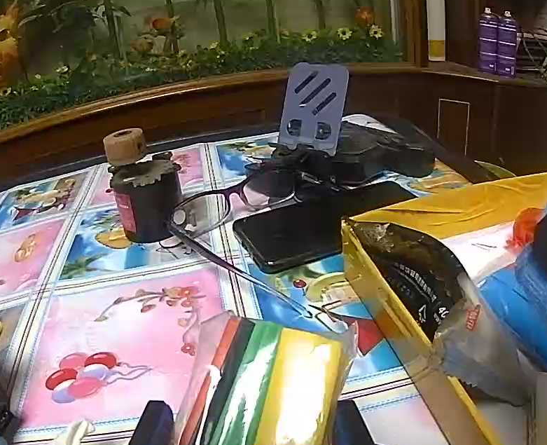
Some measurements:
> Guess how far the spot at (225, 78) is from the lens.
Approximately 120 cm.
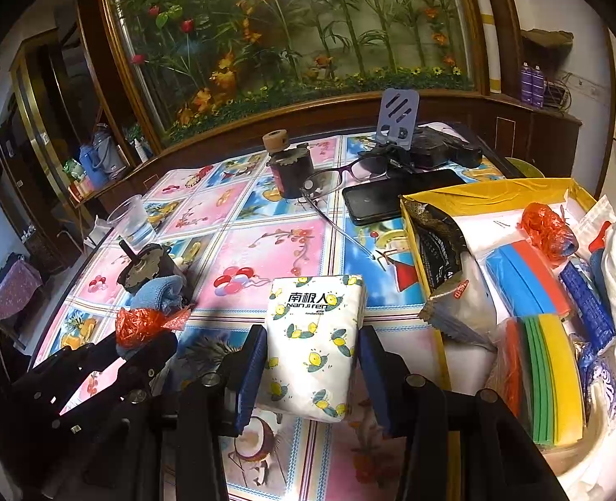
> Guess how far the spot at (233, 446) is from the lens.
Approximately 13 cm.
